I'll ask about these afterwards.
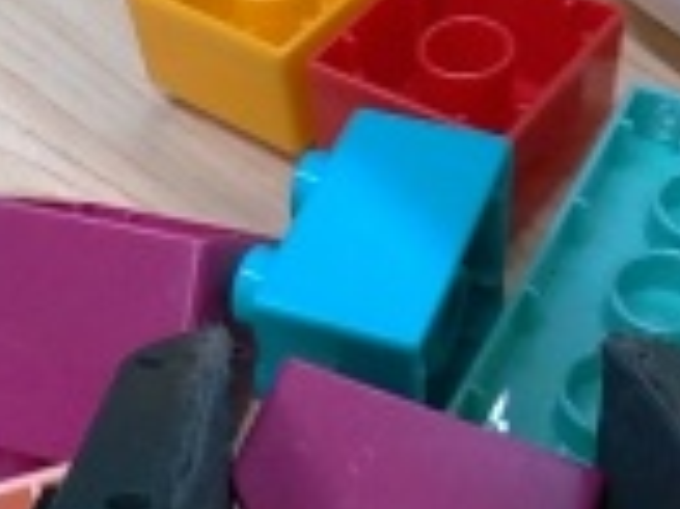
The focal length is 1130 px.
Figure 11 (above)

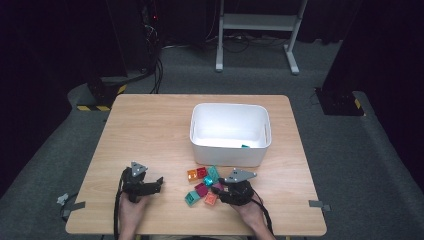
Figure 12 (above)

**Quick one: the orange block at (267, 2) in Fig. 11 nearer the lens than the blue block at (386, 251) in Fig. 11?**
no

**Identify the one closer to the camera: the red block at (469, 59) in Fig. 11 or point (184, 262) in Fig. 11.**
point (184, 262) in Fig. 11

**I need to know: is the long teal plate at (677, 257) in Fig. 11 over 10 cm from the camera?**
yes

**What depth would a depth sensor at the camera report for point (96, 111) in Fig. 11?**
18.8 cm

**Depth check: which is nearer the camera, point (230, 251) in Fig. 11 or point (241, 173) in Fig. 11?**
point (230, 251) in Fig. 11

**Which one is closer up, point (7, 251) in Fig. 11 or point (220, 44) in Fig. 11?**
point (7, 251) in Fig. 11

